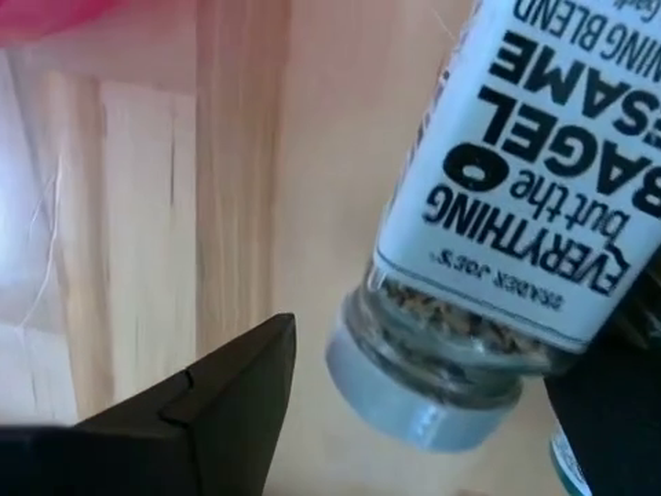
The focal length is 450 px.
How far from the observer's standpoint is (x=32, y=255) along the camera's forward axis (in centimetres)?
14.3

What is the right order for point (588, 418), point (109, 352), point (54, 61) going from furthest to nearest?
point (109, 352), point (54, 61), point (588, 418)

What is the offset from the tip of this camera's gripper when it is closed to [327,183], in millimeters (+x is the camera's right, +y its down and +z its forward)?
(-22, -37, 8)

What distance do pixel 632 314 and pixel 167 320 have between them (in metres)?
0.126

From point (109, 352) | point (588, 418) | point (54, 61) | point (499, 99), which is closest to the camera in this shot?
point (499, 99)

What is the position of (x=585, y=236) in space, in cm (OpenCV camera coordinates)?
(3.8, -0.2, 6.3)

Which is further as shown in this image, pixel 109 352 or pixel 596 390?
pixel 109 352

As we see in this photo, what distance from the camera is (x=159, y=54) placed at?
0.365ft

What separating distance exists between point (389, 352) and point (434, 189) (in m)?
0.030

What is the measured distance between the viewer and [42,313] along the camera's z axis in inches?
6.00

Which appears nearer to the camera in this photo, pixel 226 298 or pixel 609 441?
pixel 609 441

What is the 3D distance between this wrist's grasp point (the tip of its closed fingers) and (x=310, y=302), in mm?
36

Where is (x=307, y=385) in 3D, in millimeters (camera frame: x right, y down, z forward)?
(-7, 44, 144)

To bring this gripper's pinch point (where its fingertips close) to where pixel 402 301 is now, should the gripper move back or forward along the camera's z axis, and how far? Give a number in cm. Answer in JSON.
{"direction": "back", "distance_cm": 3.4}

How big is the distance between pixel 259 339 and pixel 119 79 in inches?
2.96

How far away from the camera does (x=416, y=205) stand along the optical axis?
0.066m

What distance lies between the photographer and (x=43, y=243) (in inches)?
5.54

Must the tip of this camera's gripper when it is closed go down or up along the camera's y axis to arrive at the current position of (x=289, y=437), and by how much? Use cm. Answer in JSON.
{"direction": "down", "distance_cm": 4.5}

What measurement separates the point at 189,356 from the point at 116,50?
0.090 m

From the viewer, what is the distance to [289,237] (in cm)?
12.4

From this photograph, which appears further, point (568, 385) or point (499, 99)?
point (568, 385)

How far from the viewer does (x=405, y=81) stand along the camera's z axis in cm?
10.2

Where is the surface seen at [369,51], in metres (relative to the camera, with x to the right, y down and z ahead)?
(0.009, -0.045, 0.101)

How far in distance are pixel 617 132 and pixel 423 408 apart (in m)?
0.053

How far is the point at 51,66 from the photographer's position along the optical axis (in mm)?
118

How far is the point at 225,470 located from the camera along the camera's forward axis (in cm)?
7.1

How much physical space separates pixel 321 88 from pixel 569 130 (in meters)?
0.063
